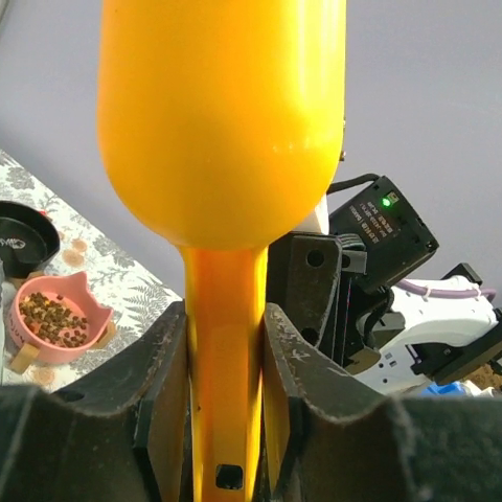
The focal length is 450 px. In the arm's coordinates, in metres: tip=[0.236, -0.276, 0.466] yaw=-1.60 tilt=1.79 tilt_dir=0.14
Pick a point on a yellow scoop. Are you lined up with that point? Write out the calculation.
Yellow scoop: at (224, 70)
Going straight down, the gripper lands: below the picture
Offset right in the picture ≈ -0.045 m
Offset up in the picture ≈ -0.019 m (measured in the arm's xy plane; from this camera angle, the point appears above the landing spot)
Picture right, in the arm's axes = (cos(yaw), sin(yaw)) = (cos(-1.60), sin(-1.60)) = (-0.029, -1.000)
Picture up, in the arm's axes = (-sin(yaw), cos(yaw)) = (1.000, -0.029)
Move = offset right · picture right + offset up · picture up = -0.045 · (-0.029, -1.000) + (-0.019) · (1.000, -0.029) = (-0.018, 0.046) m
New position = tip + move = (0.236, -0.276) + (-0.018, 0.046) = (0.218, -0.230) m
Length of the move = √((-0.018)² + 0.046²) = 0.049 m
Lined up (within 0.02 m)? 0.049 ≥ 0.02, so no
